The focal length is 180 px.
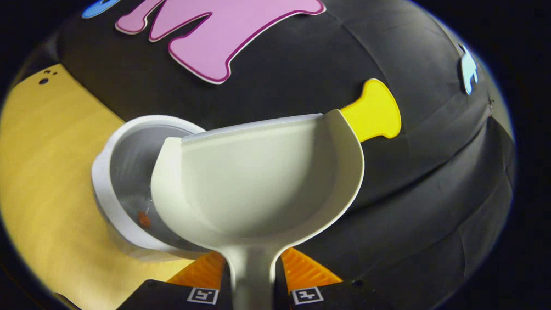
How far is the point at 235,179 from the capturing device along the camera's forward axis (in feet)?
0.56

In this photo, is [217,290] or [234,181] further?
[234,181]

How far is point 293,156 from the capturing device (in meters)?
0.18

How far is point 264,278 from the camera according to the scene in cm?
8.7

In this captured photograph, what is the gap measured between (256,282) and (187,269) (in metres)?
0.05

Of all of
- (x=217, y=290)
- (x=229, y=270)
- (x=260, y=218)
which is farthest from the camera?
(x=260, y=218)

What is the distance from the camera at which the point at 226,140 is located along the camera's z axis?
0.610 feet

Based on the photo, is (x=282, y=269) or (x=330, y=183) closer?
(x=282, y=269)

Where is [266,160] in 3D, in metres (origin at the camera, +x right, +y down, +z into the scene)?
(-0.009, 0.006, 0.178)

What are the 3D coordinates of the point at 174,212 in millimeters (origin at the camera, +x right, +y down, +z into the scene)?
(-94, 61, 137)

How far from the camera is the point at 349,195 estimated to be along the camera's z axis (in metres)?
0.14

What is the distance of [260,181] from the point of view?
171mm

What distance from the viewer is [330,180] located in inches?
6.68

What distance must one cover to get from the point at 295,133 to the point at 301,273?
15.1 centimetres

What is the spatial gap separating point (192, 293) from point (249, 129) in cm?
17.6

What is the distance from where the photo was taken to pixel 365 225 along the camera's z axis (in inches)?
17.43

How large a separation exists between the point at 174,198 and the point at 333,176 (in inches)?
6.49

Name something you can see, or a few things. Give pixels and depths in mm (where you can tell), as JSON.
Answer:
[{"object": "open bin", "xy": [112, 185]}, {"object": "small orange scrap", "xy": [143, 219]}, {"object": "desktop", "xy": [39, 174]}, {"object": "dustpan", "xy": [258, 185], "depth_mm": 169}]
